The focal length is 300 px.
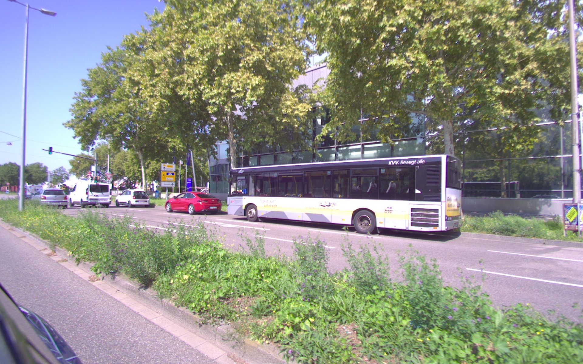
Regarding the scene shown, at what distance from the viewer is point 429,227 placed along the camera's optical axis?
9.72 metres

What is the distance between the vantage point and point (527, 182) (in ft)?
61.0

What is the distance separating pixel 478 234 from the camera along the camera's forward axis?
1079 centimetres

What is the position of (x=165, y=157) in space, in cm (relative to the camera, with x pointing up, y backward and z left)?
(269, -3626, 1456)

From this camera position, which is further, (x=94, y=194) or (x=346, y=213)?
(x=94, y=194)

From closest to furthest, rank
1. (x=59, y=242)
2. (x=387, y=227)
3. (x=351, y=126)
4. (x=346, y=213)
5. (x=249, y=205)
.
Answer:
(x=59, y=242), (x=387, y=227), (x=346, y=213), (x=249, y=205), (x=351, y=126)

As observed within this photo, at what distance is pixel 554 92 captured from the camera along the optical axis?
1204cm

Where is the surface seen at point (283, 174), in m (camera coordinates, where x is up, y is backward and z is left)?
(0.28, -13.64, 0.16)

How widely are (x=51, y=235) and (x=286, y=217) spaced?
816cm

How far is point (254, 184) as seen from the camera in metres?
15.3

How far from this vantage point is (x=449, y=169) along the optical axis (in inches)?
364

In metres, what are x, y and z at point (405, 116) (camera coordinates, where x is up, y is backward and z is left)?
(3.76, -18.18, -7.13)

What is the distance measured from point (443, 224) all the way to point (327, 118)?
9528mm

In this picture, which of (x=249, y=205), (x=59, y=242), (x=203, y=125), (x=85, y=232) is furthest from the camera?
(x=203, y=125)

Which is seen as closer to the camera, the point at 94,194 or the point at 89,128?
the point at 94,194

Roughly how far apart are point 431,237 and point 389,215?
4.97 ft

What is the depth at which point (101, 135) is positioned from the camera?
30.1 metres

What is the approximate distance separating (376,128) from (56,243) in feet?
50.7

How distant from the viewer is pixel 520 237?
10041mm

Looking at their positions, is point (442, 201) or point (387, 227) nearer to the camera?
point (442, 201)

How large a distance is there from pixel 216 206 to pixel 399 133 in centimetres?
1188

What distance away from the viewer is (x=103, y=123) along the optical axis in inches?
1218

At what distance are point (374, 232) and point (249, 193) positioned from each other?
6583mm
